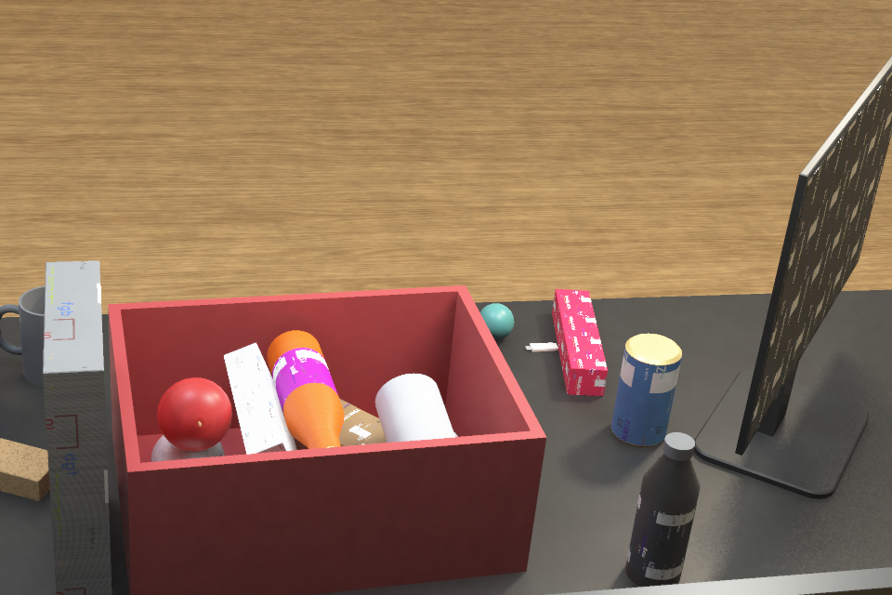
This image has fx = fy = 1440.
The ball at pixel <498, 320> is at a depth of 1.85 m.
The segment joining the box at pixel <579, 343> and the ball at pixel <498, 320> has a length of 0.11 m.
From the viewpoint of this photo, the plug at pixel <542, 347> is 1.87 m away.
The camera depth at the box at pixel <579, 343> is 1.81 m.
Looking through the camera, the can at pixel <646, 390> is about 1.65 m away.
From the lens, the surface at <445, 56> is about 4.50 m away.
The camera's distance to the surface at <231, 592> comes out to 1.40 m.
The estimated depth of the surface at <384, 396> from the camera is 1.49 m.
